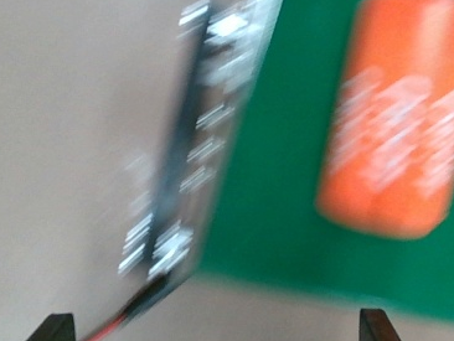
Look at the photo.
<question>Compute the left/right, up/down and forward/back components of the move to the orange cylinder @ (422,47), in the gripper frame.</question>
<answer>right by 3.0 inches, up by 3.8 inches and forward by 1.1 inches</answer>
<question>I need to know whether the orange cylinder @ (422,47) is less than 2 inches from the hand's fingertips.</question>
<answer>no</answer>
